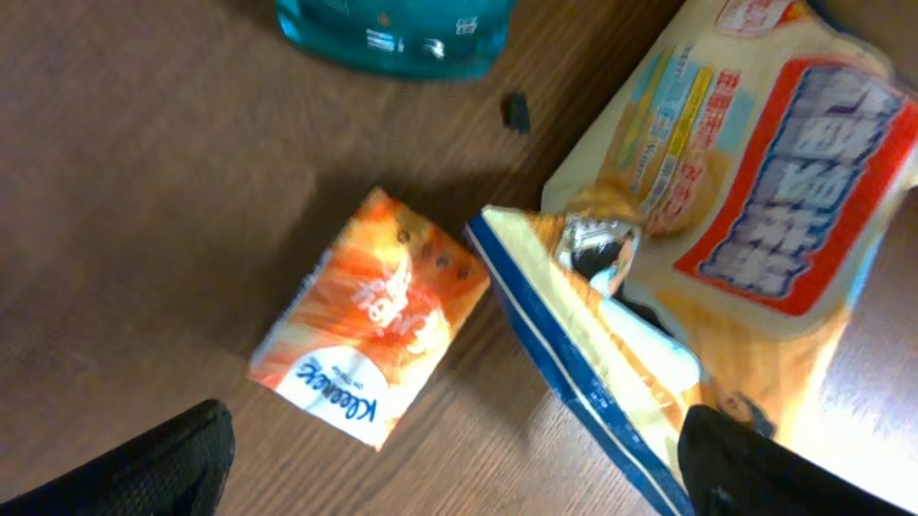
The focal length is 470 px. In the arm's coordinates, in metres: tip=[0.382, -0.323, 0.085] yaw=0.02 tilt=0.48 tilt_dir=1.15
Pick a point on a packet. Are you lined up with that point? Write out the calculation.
Packet: at (352, 350)
Going straight down, the gripper lands at: (417, 367)
Error right in the image ≈ -0.021 m
Error up in the image ≈ 0.006 m
Image right, in the arm's axes = (cos(yaw), sin(yaw)) = (cos(0.02), sin(0.02)) = (1.000, 0.020)
Image up, in the arm's axes = (-sin(yaw), cos(yaw)) = (-0.020, 1.000)
Move = error right × image right + error up × image up = -0.021 × (1.000, 0.020) + 0.006 × (-0.020, 1.000) = (-0.021, 0.006) m
Goal = tip + move = (0.382, -0.323) + (-0.021, 0.006) = (0.361, -0.317) m
Length of the move = √((-0.021)² + 0.006²) = 0.022 m
Lined up (within 0.02 m)? 0.022 ≥ 0.02, so no
